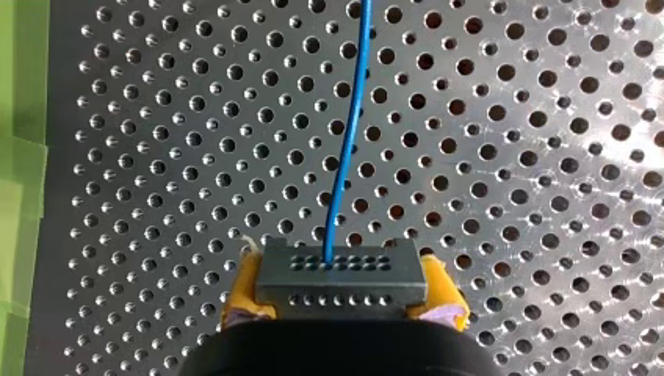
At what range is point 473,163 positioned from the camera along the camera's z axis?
9.73 inches

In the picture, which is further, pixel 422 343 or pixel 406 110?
pixel 406 110

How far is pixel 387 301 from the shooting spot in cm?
11.1

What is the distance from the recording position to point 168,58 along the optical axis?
268 millimetres

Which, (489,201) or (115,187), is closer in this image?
(489,201)

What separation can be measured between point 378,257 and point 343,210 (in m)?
0.144

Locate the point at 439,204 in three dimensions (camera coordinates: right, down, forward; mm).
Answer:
(57, 2, 254)

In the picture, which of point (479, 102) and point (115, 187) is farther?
point (115, 187)

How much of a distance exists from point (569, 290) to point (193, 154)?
219 millimetres

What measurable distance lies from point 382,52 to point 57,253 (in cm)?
23.2

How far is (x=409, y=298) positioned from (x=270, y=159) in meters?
0.169

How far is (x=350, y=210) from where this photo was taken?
262mm

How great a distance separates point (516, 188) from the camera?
246 mm

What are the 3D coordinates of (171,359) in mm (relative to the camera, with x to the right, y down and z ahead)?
(-102, 100, 298)

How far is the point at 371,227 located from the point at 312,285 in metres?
0.155

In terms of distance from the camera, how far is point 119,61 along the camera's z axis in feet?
0.881

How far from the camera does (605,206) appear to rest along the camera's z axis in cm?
24.1

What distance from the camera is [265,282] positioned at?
11.2 centimetres

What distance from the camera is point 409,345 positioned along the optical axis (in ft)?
0.253

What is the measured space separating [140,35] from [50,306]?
0.591 ft

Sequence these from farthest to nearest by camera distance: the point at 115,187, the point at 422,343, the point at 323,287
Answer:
the point at 115,187 → the point at 323,287 → the point at 422,343

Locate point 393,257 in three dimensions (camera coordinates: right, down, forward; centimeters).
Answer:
(1.5, 1.4, 11.8)

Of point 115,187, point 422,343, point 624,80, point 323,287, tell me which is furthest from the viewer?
point 115,187
